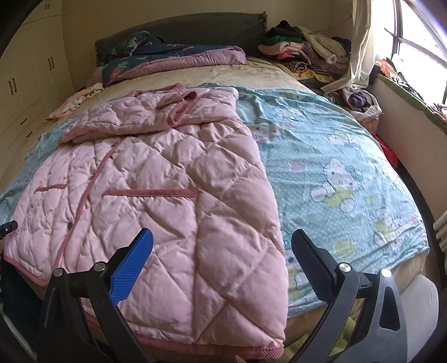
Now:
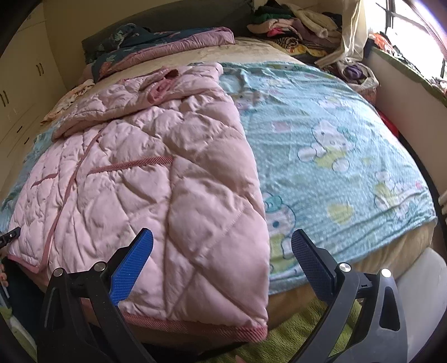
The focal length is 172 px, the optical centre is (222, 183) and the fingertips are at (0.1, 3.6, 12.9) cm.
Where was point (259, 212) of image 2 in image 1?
[280, 251]
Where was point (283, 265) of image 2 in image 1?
[295, 294]
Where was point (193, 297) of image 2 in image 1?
[225, 325]
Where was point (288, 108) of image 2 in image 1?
[302, 145]
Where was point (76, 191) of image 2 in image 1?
[90, 210]
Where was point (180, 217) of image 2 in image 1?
[212, 254]
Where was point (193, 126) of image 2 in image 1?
[219, 162]
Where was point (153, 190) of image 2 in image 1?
[181, 225]
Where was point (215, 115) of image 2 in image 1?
[239, 151]
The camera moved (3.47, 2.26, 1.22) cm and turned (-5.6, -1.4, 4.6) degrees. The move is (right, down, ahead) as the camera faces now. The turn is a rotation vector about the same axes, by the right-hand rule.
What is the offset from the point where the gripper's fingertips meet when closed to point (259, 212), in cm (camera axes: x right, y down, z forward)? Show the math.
In image 1: (280, 251)
Lens distortion: too large to triangulate
Depth by eye ≈ 14.7 cm
Right of the camera = (x - centre x) × depth / focal length = (259 - 222) × 14.7 / 172 = 3.2 cm
Down from the camera = (y - centre y) × depth / focal length = (212 - 183) × 14.7 / 172 = 2.5 cm
Offset = (right, down, depth) - fingertips = (3.2, 2.5, 14.7) - (0.1, 3.6, 12.9) = (3.1, -1.1, 1.8) cm
Is that point where the fingertips would close? no
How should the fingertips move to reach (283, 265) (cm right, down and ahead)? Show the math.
In image 1: (295, 294)
Lens distortion: too large to triangulate
Depth by eye ≈ 14.0 cm
Right of the camera ≈ 5.7 cm
Down from the camera ≈ 7.6 cm
Offset = (right, down, depth) - fingertips = (5.7, 7.6, 14.0) - (0.1, 3.6, 12.9) = (5.6, 4.0, 1.1) cm
Is that point where the fingertips would close? no
